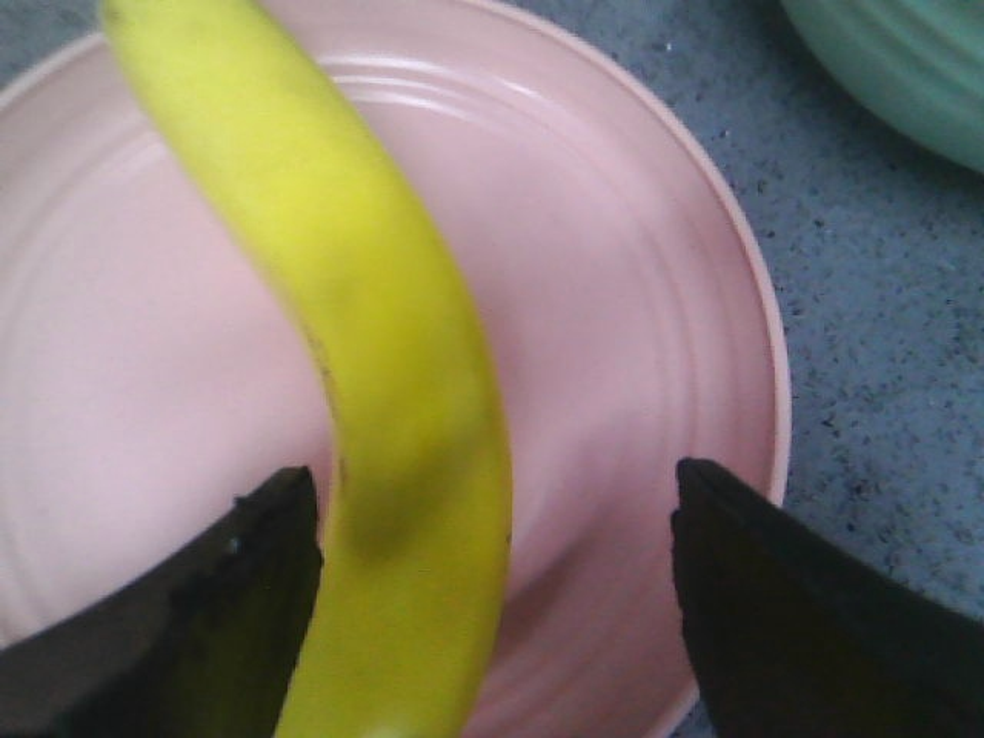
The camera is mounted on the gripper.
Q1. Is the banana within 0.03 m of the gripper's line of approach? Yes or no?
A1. No

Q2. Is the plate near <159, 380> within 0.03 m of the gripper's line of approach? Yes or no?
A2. No

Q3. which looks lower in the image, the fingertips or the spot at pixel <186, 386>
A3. The fingertips

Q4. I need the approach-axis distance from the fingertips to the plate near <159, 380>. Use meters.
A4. 0.070

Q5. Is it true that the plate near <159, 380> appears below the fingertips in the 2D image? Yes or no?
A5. No

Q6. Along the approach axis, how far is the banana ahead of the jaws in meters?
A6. 0.060

